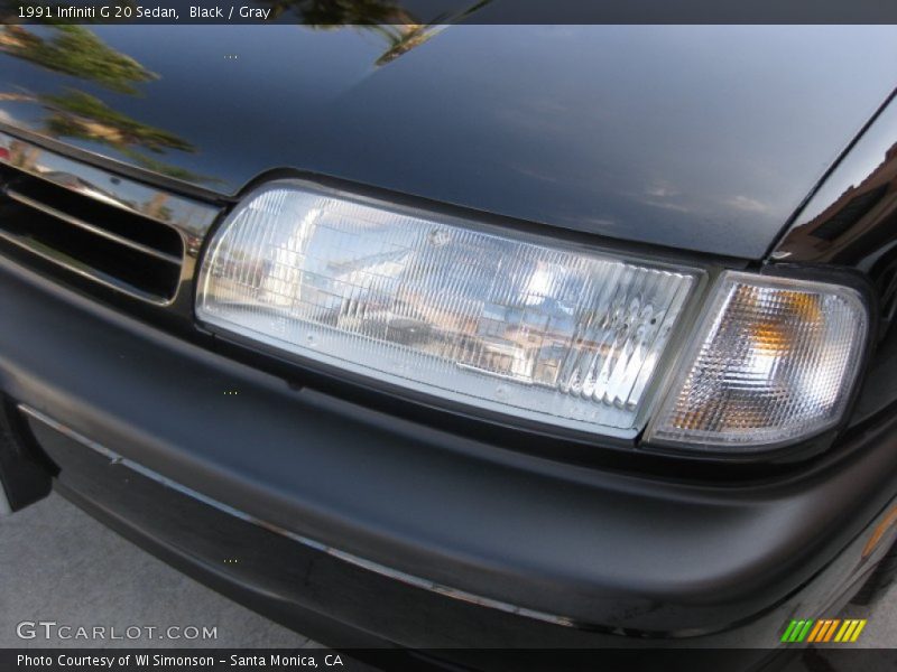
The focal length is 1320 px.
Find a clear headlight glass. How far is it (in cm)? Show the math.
Position in the image: (445, 306)
Opposite edges: (206, 252), (660, 353)
Span in the image = √((660 − 206)² + (353 − 252)²) = 465 px
True span ≈ 41.0 cm
Depth = focal length × true span / span in the image = 1320 × 41.0 / 465 = 116.4 cm
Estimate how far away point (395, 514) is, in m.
1.14
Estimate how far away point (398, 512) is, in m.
1.14
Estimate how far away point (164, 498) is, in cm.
126.5
